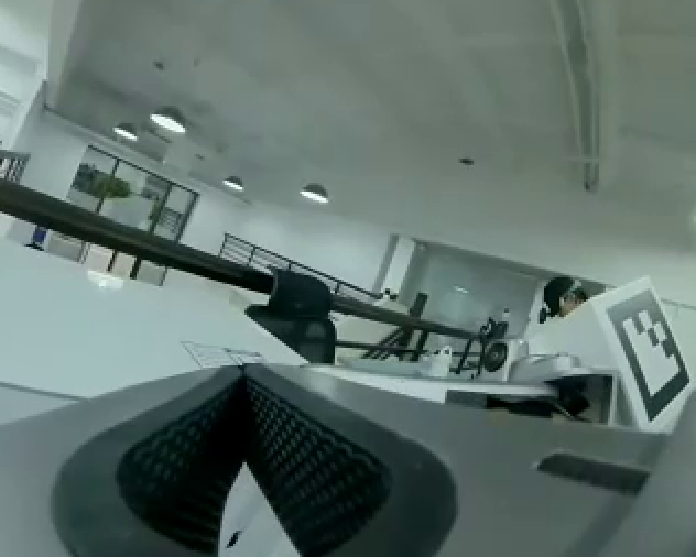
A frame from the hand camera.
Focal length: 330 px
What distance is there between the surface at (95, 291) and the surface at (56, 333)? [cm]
12.3
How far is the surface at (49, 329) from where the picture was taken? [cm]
16.5
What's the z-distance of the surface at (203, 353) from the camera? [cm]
27.5
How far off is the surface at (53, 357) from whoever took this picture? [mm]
144
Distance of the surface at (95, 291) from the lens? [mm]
272
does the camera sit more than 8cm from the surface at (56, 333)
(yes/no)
yes
